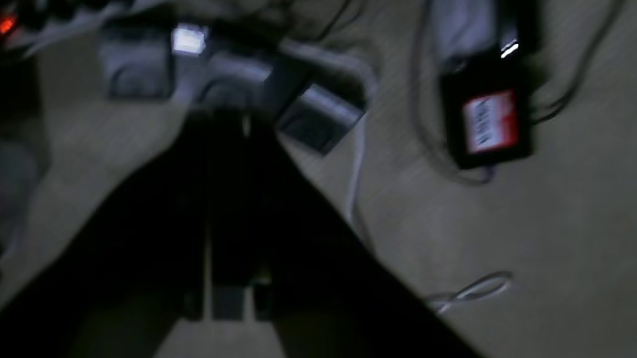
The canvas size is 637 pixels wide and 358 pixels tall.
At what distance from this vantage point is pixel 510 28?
2.042 feet

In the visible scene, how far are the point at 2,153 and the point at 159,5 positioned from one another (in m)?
0.33

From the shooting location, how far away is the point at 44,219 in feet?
2.55

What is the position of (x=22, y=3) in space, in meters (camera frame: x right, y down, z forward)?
(-0.340, -0.204, 0.515)

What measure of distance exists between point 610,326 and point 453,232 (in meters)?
0.35

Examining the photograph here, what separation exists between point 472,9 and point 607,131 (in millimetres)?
303

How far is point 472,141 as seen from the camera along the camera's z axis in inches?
26.26

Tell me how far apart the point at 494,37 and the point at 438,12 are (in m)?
0.07

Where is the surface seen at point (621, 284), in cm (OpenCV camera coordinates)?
(48.7, 17.3, 92.9)

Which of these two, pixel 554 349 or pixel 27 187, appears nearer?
pixel 27 187

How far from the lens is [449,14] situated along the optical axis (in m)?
0.62

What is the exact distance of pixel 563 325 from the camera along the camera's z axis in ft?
3.20

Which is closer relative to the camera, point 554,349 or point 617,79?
point 617,79

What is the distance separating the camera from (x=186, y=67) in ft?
2.12

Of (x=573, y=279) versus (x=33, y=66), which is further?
(x=573, y=279)

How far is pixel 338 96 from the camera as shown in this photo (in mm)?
695

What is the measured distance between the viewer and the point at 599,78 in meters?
0.74

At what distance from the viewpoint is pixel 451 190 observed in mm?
821

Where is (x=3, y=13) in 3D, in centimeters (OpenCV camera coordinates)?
(-37.1, -19.7, 52.4)

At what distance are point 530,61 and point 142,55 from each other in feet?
1.58

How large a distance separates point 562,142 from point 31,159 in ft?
2.59
